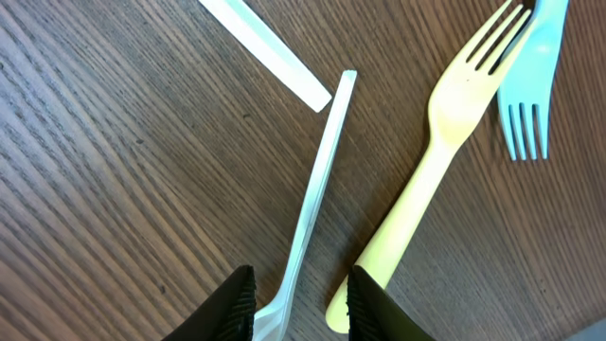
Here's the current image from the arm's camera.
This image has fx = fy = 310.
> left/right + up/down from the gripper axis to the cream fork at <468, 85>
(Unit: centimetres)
Right by 6.9 centimeters, then up by 4.8 centimeters.
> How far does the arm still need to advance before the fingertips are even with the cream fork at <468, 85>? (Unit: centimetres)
6.0 centimeters.
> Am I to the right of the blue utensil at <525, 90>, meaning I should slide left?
Nope.
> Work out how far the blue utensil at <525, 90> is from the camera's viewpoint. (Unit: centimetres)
13.0 centimeters.
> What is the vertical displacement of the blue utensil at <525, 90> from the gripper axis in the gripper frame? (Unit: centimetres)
Up by 4.6 centimeters.
